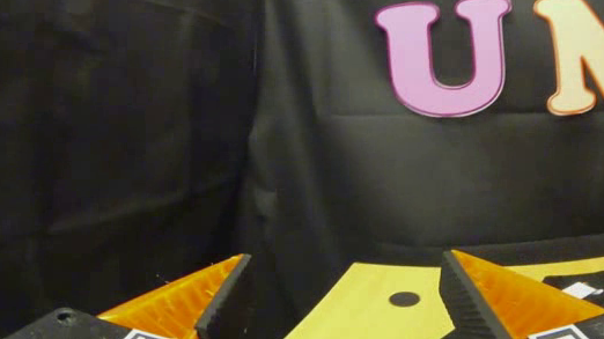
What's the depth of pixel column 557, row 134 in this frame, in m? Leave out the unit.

0.629

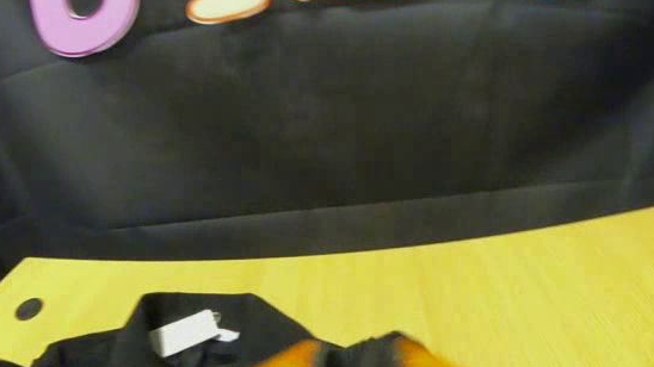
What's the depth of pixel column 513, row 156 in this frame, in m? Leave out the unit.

0.602

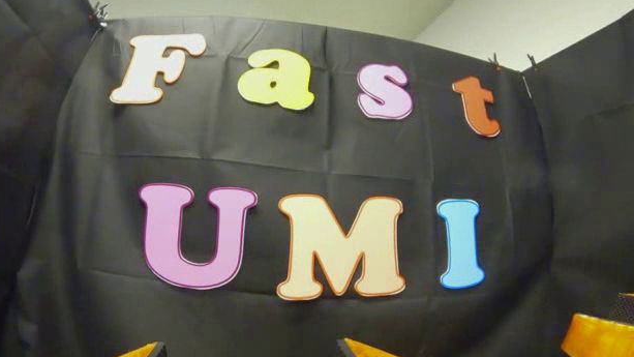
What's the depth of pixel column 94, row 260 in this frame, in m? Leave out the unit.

0.662

